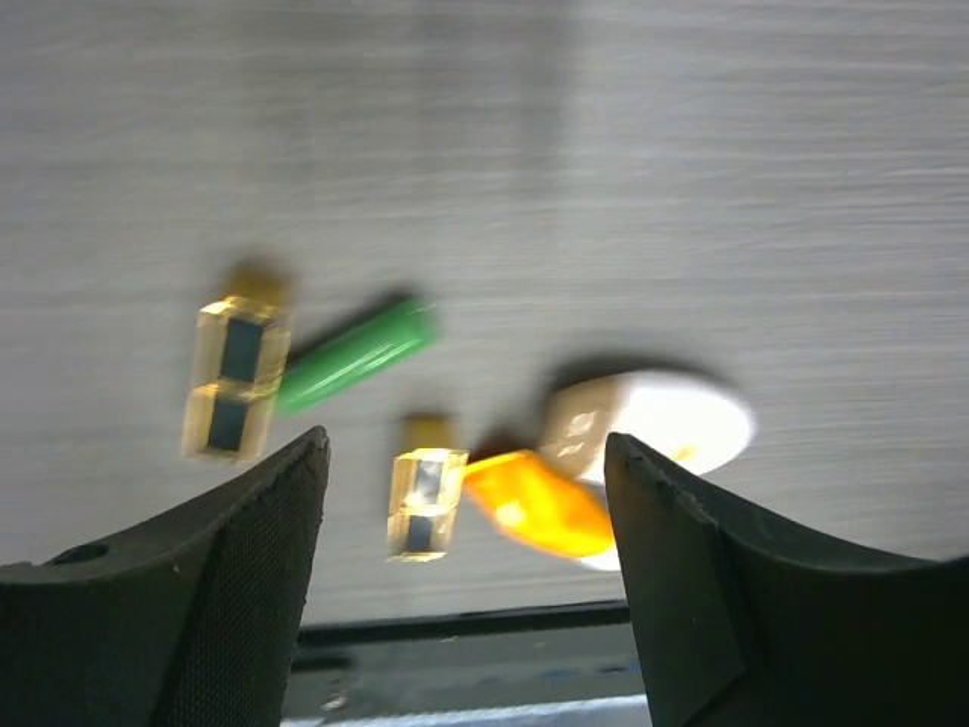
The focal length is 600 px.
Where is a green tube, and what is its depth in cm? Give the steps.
Location: (401, 329)
Opposite edges: (277, 397), (430, 315)
Size in the image = sqrt((430 - 277)**2 + (397 - 315)**2) = 174 px
Actual size ~ 6.6 cm
Distance from the camera = focal length * actual size / size in the image = 600 * 6.6 / 174 = 22.8 cm
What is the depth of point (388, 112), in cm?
18.3
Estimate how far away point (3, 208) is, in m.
0.186
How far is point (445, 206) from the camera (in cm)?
20.3
